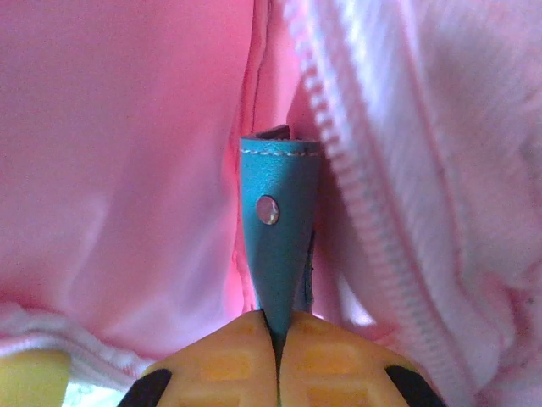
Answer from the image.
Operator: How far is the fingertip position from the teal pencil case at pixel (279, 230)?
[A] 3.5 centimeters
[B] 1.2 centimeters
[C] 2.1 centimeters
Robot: [A] 3.5 centimeters
